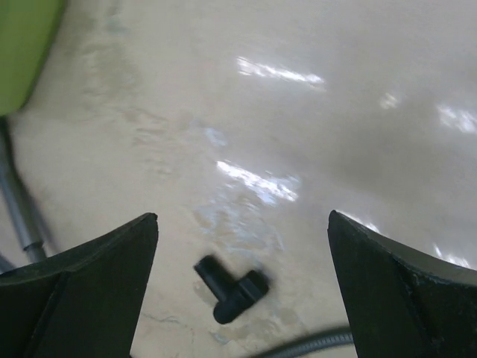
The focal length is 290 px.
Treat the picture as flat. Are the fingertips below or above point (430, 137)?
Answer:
below
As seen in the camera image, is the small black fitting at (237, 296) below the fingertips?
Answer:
yes
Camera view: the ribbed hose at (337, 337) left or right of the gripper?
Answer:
right
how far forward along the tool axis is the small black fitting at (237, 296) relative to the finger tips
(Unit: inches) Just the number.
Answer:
0.3
